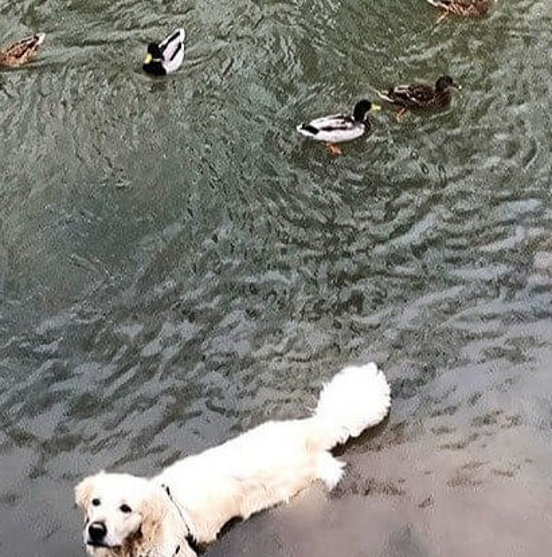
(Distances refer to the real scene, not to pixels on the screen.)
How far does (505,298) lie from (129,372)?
3.73m

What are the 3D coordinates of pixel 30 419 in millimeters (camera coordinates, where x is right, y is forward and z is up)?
(-2222, 9316, -1271)

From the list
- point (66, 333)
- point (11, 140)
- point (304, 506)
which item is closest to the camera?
point (304, 506)

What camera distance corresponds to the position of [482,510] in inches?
330

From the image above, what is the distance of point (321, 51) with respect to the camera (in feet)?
44.0

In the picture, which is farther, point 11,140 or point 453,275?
point 11,140

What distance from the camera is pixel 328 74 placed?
13.1m

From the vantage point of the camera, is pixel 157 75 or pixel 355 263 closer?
pixel 355 263

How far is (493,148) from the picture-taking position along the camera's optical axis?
38.4ft

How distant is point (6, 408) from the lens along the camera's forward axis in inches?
371

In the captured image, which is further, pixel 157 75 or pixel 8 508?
pixel 157 75

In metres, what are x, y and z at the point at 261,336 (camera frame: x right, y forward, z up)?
(-0.14, 9.88, -0.56)

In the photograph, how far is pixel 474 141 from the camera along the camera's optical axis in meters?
11.8

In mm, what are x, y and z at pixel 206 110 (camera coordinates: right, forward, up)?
(-882, 12694, 2121)

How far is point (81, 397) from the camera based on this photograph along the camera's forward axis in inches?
371

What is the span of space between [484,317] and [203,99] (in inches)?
197

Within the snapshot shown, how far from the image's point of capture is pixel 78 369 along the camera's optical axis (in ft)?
31.8

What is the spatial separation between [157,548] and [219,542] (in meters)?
0.85

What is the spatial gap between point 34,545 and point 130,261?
3330 millimetres

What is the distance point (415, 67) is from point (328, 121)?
6.66ft

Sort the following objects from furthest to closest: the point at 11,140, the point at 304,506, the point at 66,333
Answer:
the point at 11,140, the point at 66,333, the point at 304,506

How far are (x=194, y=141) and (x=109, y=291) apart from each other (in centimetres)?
266

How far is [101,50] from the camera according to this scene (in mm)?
13821
